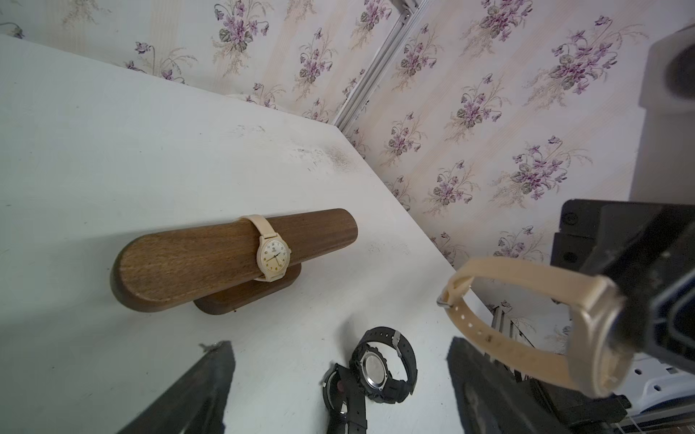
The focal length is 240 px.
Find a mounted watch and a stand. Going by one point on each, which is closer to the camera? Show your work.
Mounted watch: pixel (273, 255), depth ≈ 21.8 cm
Stand: pixel (188, 259), depth ≈ 17.6 cm
Depths: 17.6 < 21.8
Closer: stand
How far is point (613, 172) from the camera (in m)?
0.531
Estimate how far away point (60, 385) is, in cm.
16.0
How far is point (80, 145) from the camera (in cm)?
26.9
